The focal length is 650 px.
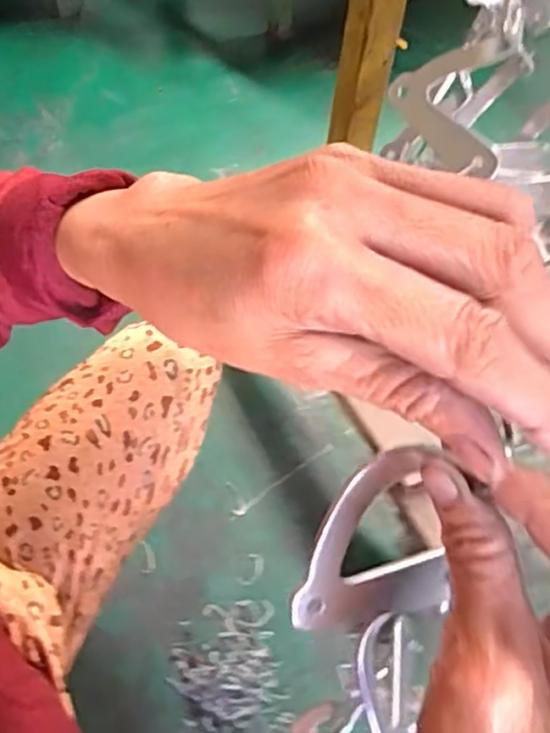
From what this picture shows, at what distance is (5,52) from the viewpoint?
147.3cm

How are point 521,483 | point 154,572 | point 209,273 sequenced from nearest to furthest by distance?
1. point 209,273
2. point 521,483
3. point 154,572

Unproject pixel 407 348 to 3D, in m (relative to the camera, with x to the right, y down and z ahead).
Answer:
(0.028, -0.006, 0.162)

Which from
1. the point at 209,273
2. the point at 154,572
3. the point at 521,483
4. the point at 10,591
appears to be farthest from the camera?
the point at 154,572

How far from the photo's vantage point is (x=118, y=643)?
0.781m

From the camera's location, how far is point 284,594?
0.828 meters

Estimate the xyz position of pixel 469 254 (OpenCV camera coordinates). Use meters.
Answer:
(0.044, -0.029, 0.165)

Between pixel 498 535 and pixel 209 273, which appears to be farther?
pixel 498 535

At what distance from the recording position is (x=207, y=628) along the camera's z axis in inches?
31.64

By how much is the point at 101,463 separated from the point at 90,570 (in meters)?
0.090

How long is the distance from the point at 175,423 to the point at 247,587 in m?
0.324

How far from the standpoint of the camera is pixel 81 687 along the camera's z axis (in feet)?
2.494

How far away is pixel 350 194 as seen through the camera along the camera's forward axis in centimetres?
16.2

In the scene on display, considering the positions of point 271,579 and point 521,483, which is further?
point 271,579

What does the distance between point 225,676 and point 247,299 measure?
688mm

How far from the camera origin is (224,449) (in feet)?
3.014

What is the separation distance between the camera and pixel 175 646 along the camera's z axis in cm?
78.8

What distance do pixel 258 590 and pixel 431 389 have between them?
696mm

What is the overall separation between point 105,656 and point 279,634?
190 millimetres

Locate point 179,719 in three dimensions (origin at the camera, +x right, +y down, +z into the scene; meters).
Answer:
(-0.110, 0.344, 0.756)

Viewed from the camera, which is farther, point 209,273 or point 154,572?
point 154,572

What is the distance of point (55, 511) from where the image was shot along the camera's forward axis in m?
0.546

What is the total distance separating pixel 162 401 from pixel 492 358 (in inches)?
16.95
